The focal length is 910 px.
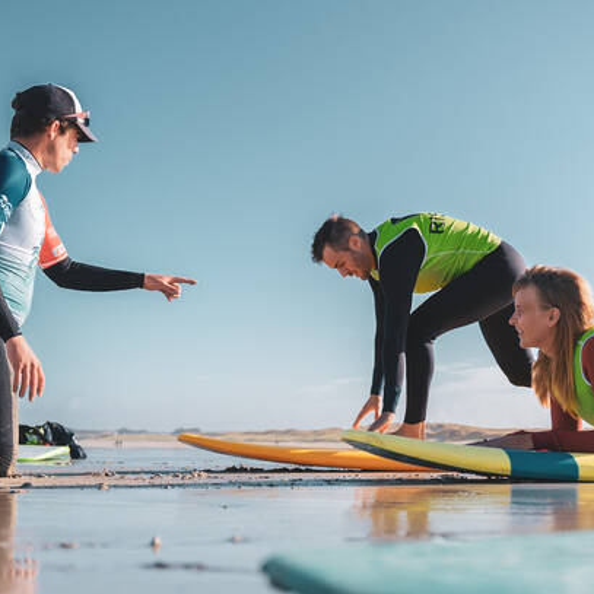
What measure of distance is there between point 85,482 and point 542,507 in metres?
2.22

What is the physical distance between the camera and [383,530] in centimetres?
207

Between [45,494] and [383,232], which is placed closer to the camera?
[45,494]

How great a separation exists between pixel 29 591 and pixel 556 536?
2.56 feet

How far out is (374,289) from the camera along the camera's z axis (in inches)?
218

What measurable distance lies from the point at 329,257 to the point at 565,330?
1563 millimetres

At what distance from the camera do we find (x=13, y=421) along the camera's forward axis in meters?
3.92

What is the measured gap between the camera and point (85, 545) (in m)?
1.82

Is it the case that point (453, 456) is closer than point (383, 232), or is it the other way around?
point (453, 456)

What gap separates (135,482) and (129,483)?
0.13m

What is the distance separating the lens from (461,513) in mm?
2488

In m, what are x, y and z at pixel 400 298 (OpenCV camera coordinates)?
(0.57, 0.01, 4.97)

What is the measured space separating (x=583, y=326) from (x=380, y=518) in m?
2.03

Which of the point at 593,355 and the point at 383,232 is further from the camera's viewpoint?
the point at 383,232

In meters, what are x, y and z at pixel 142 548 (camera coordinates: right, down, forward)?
(-0.31, 0.50, 1.77)

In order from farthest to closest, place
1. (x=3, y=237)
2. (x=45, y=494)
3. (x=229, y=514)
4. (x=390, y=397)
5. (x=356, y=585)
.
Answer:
1. (x=390, y=397)
2. (x=3, y=237)
3. (x=45, y=494)
4. (x=229, y=514)
5. (x=356, y=585)

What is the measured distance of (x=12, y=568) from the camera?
1.51m

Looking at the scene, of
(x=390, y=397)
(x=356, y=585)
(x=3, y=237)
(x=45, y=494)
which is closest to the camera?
(x=356, y=585)

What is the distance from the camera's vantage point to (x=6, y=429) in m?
3.84

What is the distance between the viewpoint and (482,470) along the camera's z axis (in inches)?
158

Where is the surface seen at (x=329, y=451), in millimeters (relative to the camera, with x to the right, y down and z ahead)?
(177, 852, 4952)

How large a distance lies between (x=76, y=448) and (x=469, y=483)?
215 cm

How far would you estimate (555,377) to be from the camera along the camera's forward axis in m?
4.18
